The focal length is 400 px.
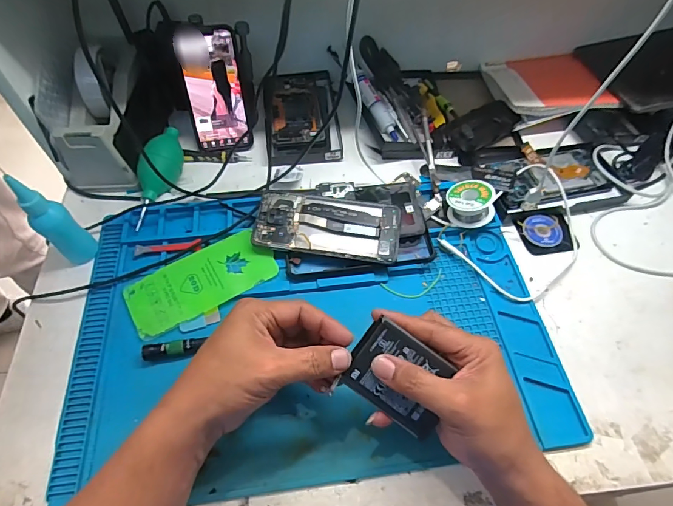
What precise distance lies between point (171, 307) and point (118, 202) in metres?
0.189

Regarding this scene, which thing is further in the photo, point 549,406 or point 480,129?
point 480,129

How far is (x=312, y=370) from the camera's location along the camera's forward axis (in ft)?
0.991

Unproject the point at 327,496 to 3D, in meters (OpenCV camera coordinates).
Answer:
(-0.008, 0.209, 0.340)

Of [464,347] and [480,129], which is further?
[480,129]

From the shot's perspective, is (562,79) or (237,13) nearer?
(237,13)

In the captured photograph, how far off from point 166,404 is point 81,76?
41.5 centimetres

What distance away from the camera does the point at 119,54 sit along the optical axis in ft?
1.717

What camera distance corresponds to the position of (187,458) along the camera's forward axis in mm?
285

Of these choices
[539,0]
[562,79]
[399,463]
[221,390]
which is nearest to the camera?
[221,390]

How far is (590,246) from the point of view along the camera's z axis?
495 millimetres

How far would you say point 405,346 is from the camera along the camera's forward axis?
324 mm

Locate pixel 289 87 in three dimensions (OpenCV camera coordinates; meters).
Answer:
(-0.071, -0.251, 0.610)

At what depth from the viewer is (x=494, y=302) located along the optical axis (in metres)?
0.439

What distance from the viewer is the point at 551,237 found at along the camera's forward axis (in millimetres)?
484

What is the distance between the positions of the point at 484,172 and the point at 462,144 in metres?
0.056

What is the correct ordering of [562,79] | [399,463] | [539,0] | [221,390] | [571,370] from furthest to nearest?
[562,79] > [539,0] > [571,370] > [399,463] > [221,390]

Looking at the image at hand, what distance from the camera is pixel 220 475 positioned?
1.123ft

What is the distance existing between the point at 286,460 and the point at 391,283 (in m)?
0.208

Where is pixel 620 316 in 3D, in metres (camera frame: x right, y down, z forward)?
(0.314, 0.070, 0.445)

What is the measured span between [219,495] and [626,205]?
0.593 m

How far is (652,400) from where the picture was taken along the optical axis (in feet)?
1.295

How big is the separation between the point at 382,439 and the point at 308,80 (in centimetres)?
51.3
